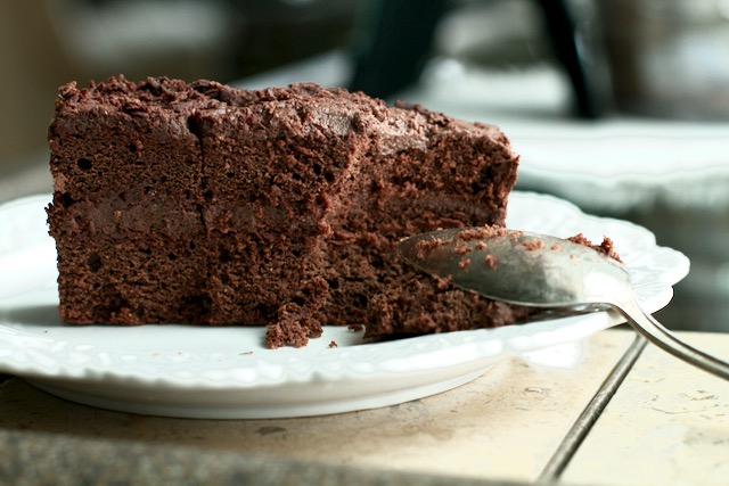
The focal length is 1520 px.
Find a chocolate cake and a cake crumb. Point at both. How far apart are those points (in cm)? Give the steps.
Chocolate cake: pixel (253, 199), depth ≈ 37.5 cm
Cake crumb: pixel (599, 247), depth ≈ 35.1 cm
Difference in the image plane ≈ 8.3 cm
Depth difference = 37.5 - 35.1 = 2.4 cm
Straight-line distance = √(difference in the image plane² + depth difference²) = √(8.3² + 2.4²) = 8.6 cm
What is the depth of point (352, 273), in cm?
38.7
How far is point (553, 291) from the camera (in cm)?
32.7
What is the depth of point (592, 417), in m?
0.323
